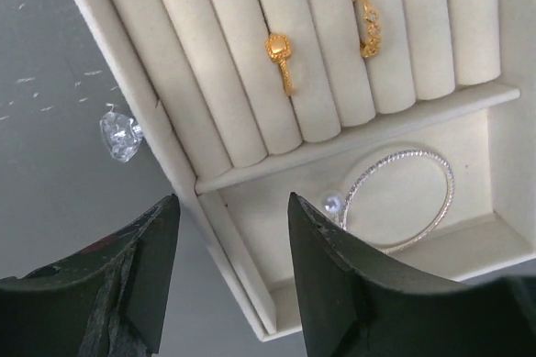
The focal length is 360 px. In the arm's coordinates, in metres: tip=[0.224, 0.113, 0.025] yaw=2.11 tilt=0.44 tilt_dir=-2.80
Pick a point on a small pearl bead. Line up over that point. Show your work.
Small pearl bead: at (332, 203)
Where the gripper would land: (231, 191)
Offset right in the image ≈ 0.045 m
Offset up in the image ≈ -0.006 m
Image right, in the arm's axes = (cos(yaw), sin(yaw)) = (cos(2.11), sin(2.11)) = (-0.513, 0.858)
Image up, in the arm's axes = (-sin(yaw), cos(yaw)) = (-0.858, -0.513)
Move = offset right * image right + offset up * image up = 0.045 * (-0.513, 0.858) + (-0.006) * (-0.858, -0.513) = (-0.018, 0.042) m
New position = tip + move = (0.224, 0.113) + (-0.018, 0.042) = (0.206, 0.155) m
Length of the move = sqrt((-0.018)^2 + 0.042^2) = 0.046 m
Lined up before the move (within 0.02 m)? 0.046 >= 0.02, so no
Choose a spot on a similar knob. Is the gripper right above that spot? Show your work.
Similar knob: at (120, 134)
Where the gripper would land: (231, 191)
Offset right in the image ≈ -0.043 m
Offset up in the image ≈ 0.029 m
Image right, in the arm's axes = (cos(yaw), sin(yaw)) = (cos(2.11), sin(2.11)) = (-0.513, 0.858)
Image up, in the arm's axes = (-sin(yaw), cos(yaw)) = (-0.858, -0.513)
Move = offset right * image right + offset up * image up = -0.043 * (-0.513, 0.858) + 0.029 * (-0.858, -0.513) = (-0.003, -0.052) m
New position = tip + move = (0.224, 0.113) + (-0.003, -0.052) = (0.221, 0.061) m
Length of the move = sqrt((-0.003)^2 + (-0.052)^2) = 0.052 m
Lined up (within 0.02 m)? 0.052 >= 0.02, so no
